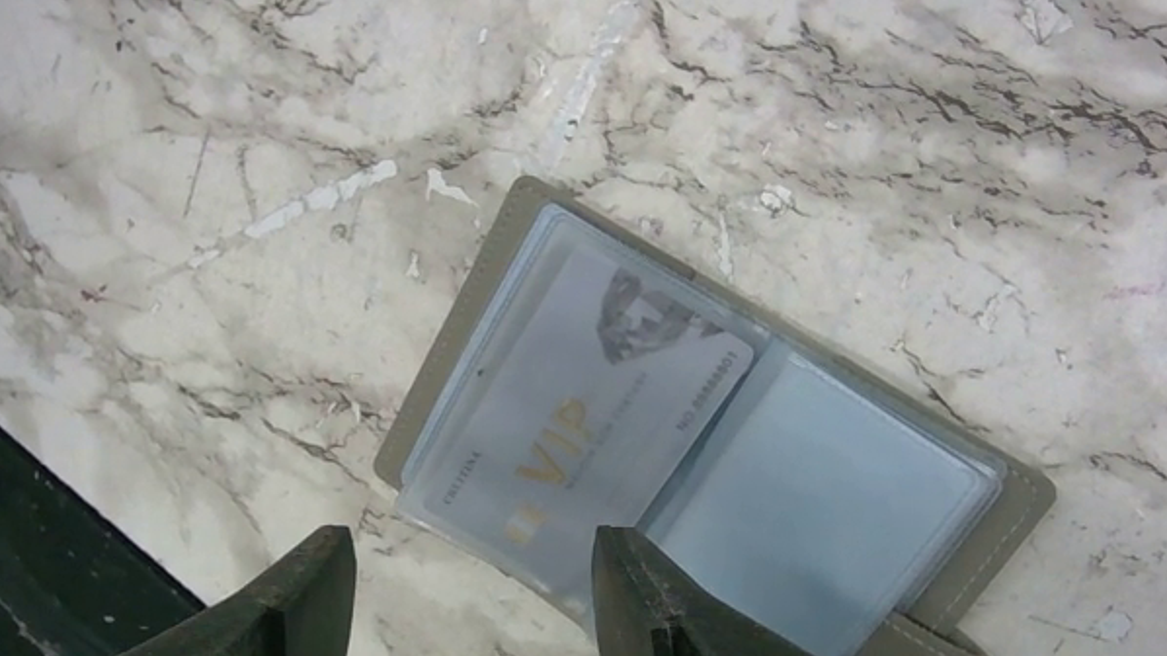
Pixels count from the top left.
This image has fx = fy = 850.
Could a parallel gripper set to 0.1m close around the pale credit card?
yes
how long the pale credit card in real life
0.088m
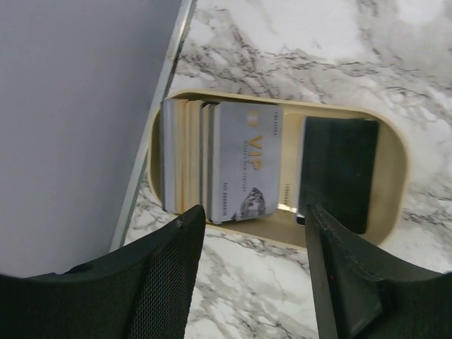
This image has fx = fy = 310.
how long the white VIP credit card near (x=247, y=125) in real life
0.088m
